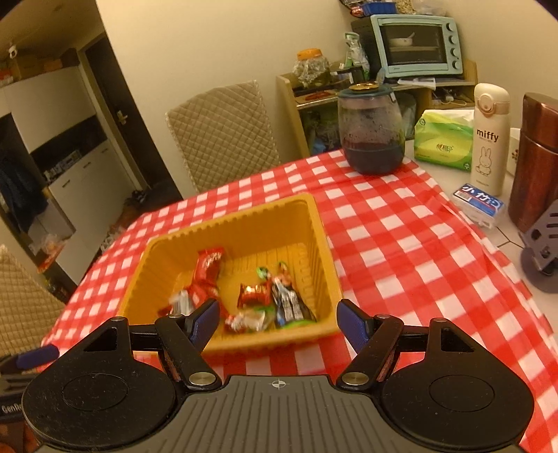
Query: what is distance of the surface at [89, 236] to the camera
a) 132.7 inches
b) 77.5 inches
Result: b
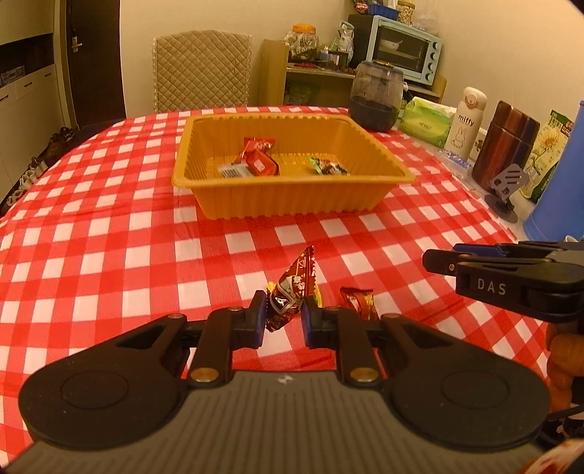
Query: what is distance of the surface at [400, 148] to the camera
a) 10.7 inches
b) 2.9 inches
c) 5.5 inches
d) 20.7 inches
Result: d
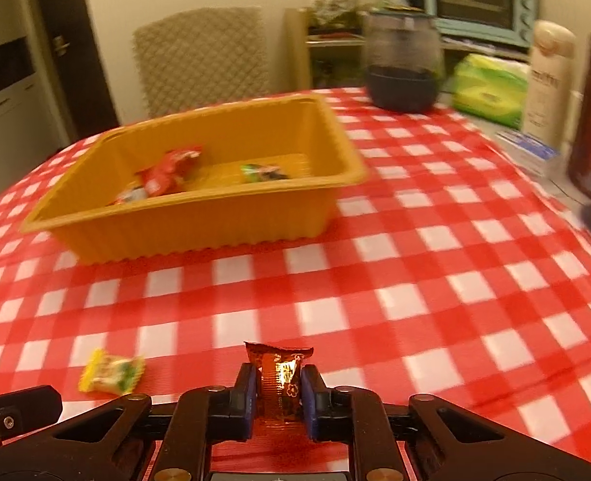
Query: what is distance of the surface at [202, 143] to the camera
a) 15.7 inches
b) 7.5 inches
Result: a
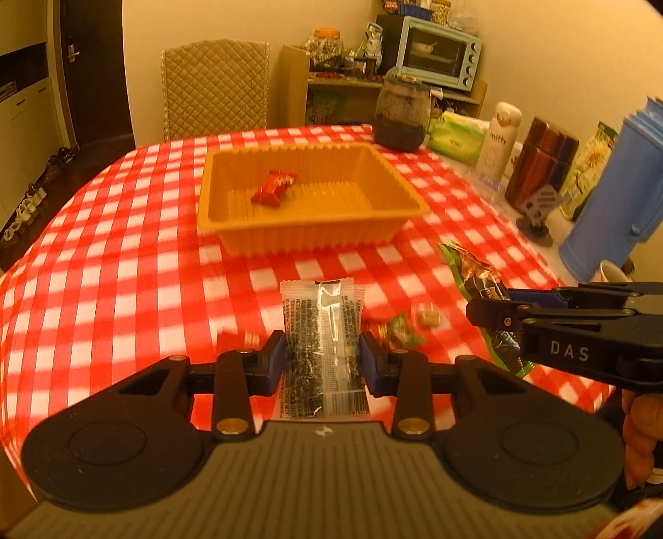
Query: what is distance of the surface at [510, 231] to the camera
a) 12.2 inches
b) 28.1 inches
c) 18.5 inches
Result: c
